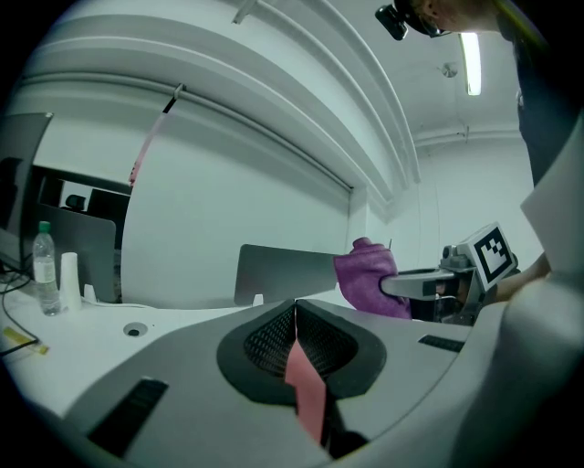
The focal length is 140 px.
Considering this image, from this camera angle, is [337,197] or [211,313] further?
[337,197]

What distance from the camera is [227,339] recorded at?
5.4 centimetres

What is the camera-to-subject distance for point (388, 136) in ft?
2.95

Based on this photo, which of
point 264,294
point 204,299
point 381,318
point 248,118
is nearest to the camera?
point 381,318

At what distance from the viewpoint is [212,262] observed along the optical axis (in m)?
0.63

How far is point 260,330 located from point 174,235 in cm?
69.5

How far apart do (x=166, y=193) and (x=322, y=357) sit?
77.5 centimetres

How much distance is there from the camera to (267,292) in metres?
0.54

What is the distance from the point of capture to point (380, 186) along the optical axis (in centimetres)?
168.9

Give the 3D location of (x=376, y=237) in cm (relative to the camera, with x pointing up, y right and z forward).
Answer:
(-6.0, 111.1, 168.2)

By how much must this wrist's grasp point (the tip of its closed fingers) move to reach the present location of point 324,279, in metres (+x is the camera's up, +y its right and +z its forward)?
(-0.226, 0.179, 0.684)

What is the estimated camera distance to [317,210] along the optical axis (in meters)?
1.14

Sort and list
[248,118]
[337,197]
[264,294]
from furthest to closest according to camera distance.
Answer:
[337,197] → [248,118] → [264,294]

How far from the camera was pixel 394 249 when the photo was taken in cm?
191.1

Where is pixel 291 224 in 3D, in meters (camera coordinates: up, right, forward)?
(0.059, -0.011, 0.967)

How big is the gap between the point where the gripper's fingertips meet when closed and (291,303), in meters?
0.01

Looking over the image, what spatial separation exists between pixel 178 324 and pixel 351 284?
0.45 metres

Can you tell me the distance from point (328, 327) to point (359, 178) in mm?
1523

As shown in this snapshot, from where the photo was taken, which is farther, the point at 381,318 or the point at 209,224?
the point at 209,224

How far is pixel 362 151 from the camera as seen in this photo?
113.6cm

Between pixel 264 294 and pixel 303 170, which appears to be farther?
pixel 303 170

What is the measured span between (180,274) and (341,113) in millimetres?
1526

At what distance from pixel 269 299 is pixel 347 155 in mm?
1272

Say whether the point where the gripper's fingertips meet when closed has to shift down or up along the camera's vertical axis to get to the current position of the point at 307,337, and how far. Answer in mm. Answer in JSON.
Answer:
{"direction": "down", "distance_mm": 23}

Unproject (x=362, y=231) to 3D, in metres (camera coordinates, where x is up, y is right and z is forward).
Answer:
(0.011, 0.729, 1.357)

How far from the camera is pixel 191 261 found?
56.8cm

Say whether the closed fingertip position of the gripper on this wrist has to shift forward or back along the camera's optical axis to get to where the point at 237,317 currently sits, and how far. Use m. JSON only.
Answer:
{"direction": "back", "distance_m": 0.034}
